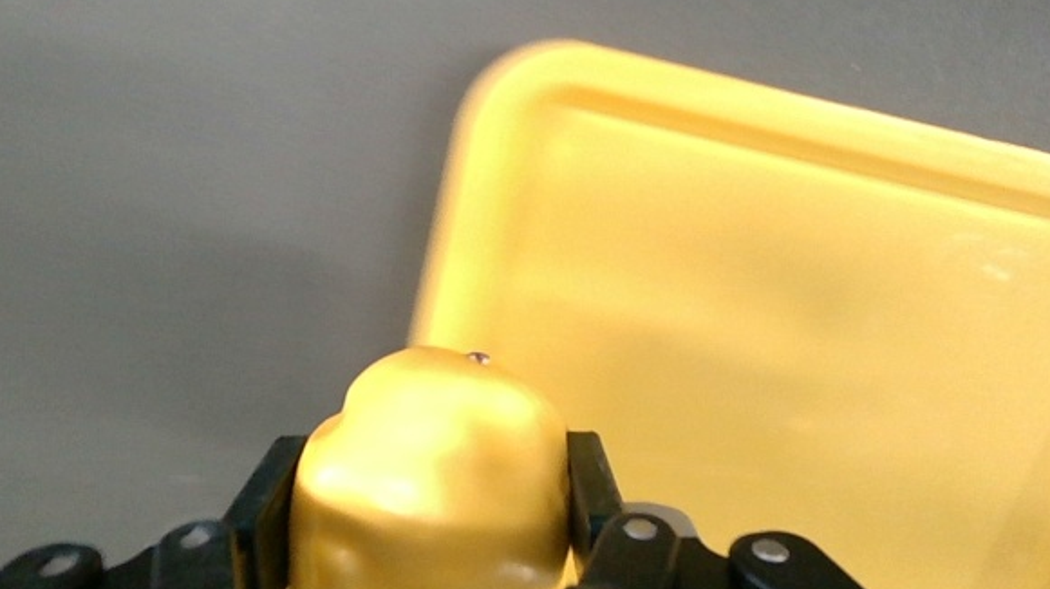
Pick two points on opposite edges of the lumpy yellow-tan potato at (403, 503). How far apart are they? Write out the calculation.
True span ≈ 5.3 cm
Endpoints: (291, 503), (568, 503)
Apparent span = 568 − 291 = 277 px
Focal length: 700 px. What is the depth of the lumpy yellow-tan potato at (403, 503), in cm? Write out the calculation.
Distance = focal length × true span ÷ apparent span = 700 × 5.3 ÷ 277 = 13.4 cm
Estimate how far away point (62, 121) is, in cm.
27.7
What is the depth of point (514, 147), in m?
0.251
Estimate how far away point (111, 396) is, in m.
0.310
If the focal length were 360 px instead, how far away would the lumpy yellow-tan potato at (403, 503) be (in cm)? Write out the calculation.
Distance = focal length × true span ÷ apparent span = 360 × 5.3 ÷ 277 = 6.9 cm
